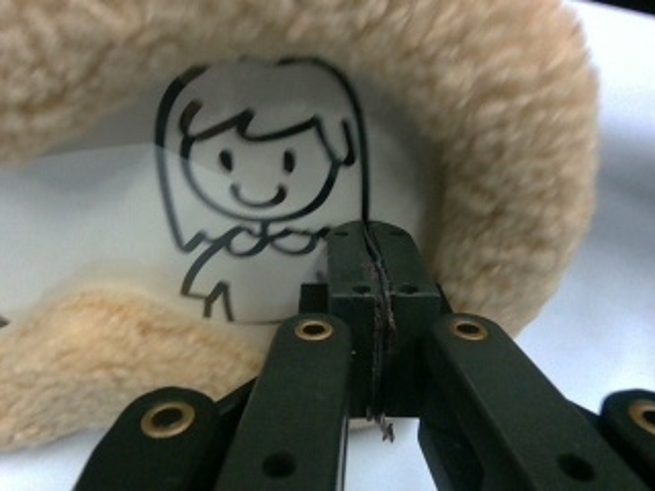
### Using depth, how far is point x=80, y=359 from point x=291, y=142? (Unit: cm)
Around 6.9 centimeters

### Which is farther out, point x=576, y=369 or point x=44, y=236?
Point x=576, y=369

### Taking depth into account, what's the distance between point x=613, y=459 and point x=373, y=289? (Unit: cm)
Around 4.4 centimeters

### Please tell me the depth of point x=373, y=289 as seen from the camera. (Unit: cm)
Around 8.3 centimeters

### Let me know the depth of point x=641, y=197. (Unit: cm)
Around 21.1 centimeters

### Which is at a greater distance from the camera, point x=613, y=459 or point x=80, y=359?
Point x=80, y=359

